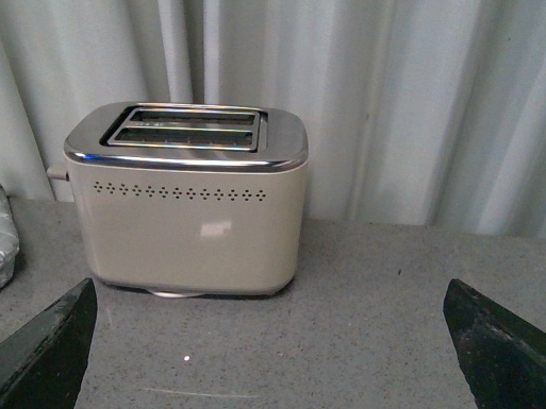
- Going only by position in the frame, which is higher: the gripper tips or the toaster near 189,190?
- the toaster near 189,190
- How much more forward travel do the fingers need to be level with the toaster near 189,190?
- about 11.0 in
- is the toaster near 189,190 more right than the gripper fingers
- nope
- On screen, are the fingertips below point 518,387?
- nope
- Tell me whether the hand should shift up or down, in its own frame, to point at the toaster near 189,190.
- down
